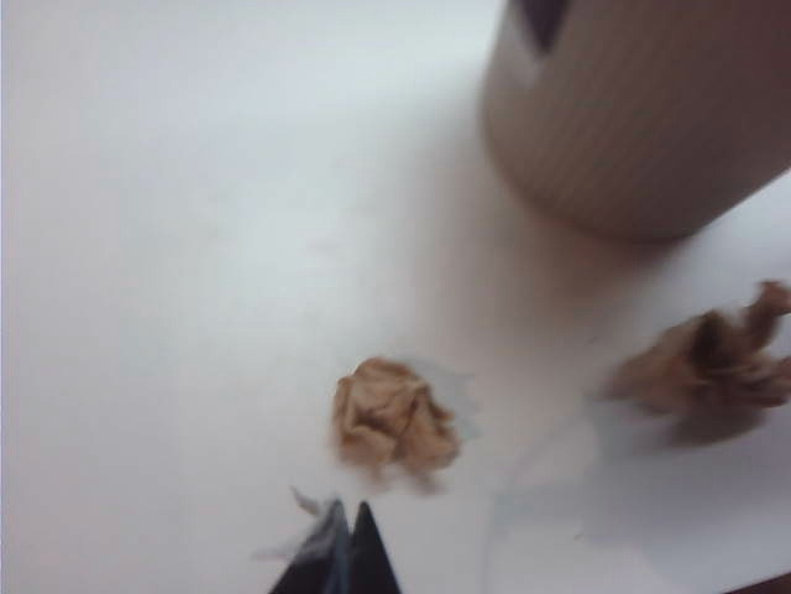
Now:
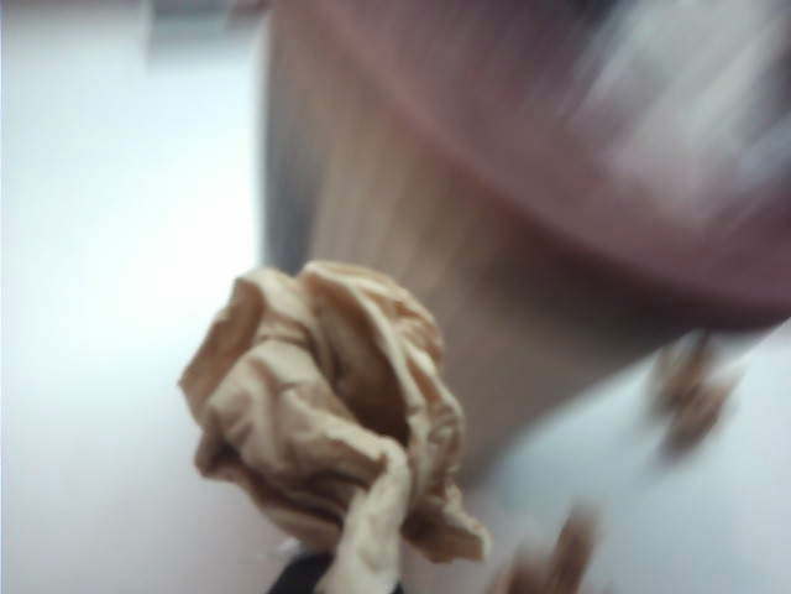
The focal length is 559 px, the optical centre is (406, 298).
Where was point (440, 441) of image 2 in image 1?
moved
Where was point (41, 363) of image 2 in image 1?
[310, 93]
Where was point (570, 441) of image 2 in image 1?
[759, 254]
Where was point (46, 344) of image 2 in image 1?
[314, 80]
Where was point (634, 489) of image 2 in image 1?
out of view
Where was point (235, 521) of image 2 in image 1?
[449, 244]
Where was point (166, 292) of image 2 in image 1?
[407, 57]
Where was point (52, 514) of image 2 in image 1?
[314, 205]
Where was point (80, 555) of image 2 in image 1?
[333, 238]
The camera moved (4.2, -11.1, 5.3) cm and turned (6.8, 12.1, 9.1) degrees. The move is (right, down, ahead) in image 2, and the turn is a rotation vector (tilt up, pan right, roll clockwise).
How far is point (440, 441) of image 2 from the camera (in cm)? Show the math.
In image 1: it moved, so can't triangulate
Depth by eye ≈ 10.0 cm
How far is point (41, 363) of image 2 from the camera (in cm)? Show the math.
In image 1: (310, 93)
Lens distortion: small
Corrected for the turn = (310, 93) rotated by (-6.8, -12.1, -9.1) degrees = (160, 182)
Disparity in y = 182 - 363 = -181 px
Pixels from centre = 182 - 298 = -116 px
Depth = (focal length × move down - pixels from centre × move ahead) / disparity = (559 × (-11.1) - (-116) × 5.3) / (-181) = (-6204.9 - (-614.8)) / (-181) = -5590.1 / (-181) = 30.9 cm
